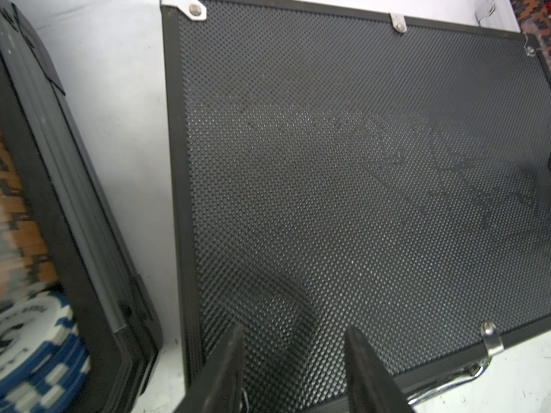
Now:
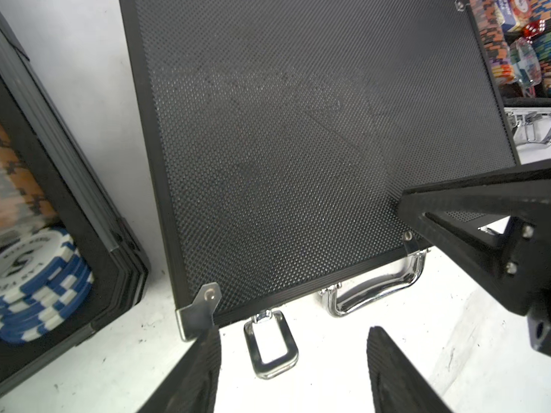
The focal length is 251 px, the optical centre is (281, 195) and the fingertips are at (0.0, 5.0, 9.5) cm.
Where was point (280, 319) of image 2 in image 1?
out of view
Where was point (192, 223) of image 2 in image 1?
[219, 301]
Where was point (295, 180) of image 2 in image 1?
[347, 249]
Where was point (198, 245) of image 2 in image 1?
[223, 333]
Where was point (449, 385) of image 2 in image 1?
out of view
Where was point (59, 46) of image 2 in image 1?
[97, 81]
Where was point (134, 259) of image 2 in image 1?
[143, 339]
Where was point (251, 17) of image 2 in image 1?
[303, 57]
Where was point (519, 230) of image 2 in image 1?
out of view
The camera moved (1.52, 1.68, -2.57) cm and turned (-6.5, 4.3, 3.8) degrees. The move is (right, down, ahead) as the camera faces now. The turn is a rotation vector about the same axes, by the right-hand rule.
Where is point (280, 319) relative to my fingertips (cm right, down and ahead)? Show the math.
In image 1: out of view, so can't triangulate
Estimated depth ≈ 16.7 cm
Right of the camera ≈ 0.0 cm
Down from the camera ≈ 7.7 cm
From the fingertips = (right, down, depth) − fingertips = (0.0, 7.7, 16.7) − (0.0, 5.0, 9.5) = (0.0, 2.7, 7.2) cm
Between the fingers? no
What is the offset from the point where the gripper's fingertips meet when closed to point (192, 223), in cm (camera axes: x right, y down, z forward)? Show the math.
In image 1: (219, 301)
Lens distortion: small
Corrected for the turn = (219, 301) rotated by (6.5, -4.3, -3.8) degrees = (208, 275)
Parallax in y = 275 − 223 = 52 px
Pixels from centre = 275 − 195 = 80 px
Depth = (focal length × move down − pixels from centre × move ahead) / parallax = (251 × 1.68 − 80 × (-2.57)) / 52 = (421.68 − (-205.6)) / 52 = 627.28 / 52 = 12.1 cm
Right of the camera = (x − centre x) × depth / focal length = (192 − 281) × 12.1 / 251 = -4.3 cm
Down from the camera = (y − centre y) × depth / focal length = (223 − 195) × 12.1 / 251 = 1.3 cm
From the fingertips = (right, down, depth) − fingertips = (-4.3, 1.3, 12.1) − (0.0, 5.0, 9.5) = (-4.3, -3.7, 2.6) cm
Between the fingers? no
